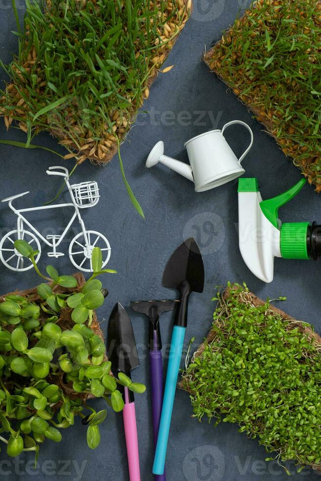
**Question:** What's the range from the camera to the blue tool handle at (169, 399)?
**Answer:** 22.9 in

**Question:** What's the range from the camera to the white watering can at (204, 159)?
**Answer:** 22.4 in

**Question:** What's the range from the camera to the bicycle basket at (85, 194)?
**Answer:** 23.5 in

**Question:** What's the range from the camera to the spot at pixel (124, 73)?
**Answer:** 21.7 in

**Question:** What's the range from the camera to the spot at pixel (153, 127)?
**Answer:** 23.5 in

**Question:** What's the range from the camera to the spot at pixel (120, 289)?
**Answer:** 23.6 in

